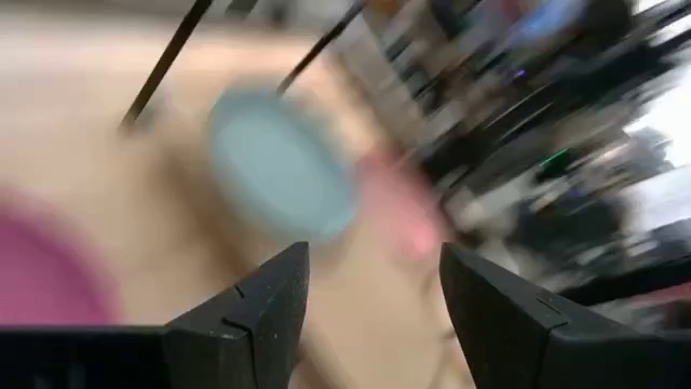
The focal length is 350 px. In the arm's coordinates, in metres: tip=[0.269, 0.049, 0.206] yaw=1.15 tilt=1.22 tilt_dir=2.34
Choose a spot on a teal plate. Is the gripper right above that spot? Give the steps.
Teal plate: pixel (283, 177)
Where the gripper would land: (131, 379)
Offset right in the image ~ 0.054 m
Offset up in the image ~ 0.181 m
Image right, in the arm's axes = (cos(yaw), sin(yaw)) = (cos(1.15), sin(1.15)) = (0.408, 0.913)
Image up, in the arm's axes = (-sin(yaw), cos(yaw)) = (-0.913, 0.408)
Move = offset right * image right + offset up * image up = 0.054 * (0.408, 0.913) + 0.181 * (-0.913, 0.408) = (-0.143, 0.123) m
Goal = tip + move = (0.269, 0.049) + (-0.143, 0.123) = (0.126, 0.172) m
Length of the move = sqrt((-0.143)**2 + 0.123**2) = 0.189 m
Lined up (within 0.02 m)? 0.189 >= 0.02, so no
